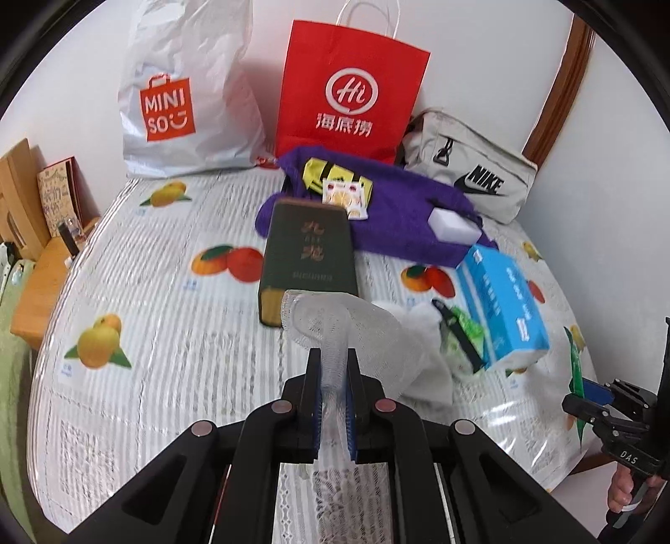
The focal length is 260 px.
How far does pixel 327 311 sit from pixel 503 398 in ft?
0.84

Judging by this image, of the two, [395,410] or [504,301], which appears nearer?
[395,410]

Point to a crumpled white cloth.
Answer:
[423, 335]

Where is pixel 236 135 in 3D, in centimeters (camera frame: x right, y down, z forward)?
(-14.3, -23.7, 32.1)

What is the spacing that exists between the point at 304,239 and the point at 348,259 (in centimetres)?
4.2

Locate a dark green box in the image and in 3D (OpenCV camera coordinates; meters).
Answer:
(308, 255), at (-0.018, -0.029, 0.211)

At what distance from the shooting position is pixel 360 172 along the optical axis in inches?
16.82

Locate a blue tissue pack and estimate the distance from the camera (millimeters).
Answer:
[501, 301], 246 millimeters

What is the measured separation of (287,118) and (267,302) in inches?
13.59

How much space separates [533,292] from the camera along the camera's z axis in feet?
1.21

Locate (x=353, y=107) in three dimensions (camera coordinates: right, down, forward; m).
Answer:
(0.039, -0.306, 0.348)

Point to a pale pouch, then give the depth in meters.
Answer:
(473, 176), 0.429 meters

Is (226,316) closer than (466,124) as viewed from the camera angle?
Yes

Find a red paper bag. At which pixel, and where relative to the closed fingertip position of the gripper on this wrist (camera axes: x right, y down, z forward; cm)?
(348, 92), offset (2.9, -35.6, 19.5)

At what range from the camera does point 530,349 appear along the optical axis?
214mm

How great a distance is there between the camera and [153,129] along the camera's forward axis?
0.817 feet

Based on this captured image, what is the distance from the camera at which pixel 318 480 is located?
6.30 inches

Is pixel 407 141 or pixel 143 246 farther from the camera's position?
pixel 407 141

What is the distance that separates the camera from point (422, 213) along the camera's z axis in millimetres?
408

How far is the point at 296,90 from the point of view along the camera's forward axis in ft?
1.05

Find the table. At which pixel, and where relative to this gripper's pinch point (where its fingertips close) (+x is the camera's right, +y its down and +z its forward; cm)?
(176, 335), offset (-14.3, 0.7, 7.5)

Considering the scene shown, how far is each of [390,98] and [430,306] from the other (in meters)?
0.35

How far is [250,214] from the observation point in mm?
321
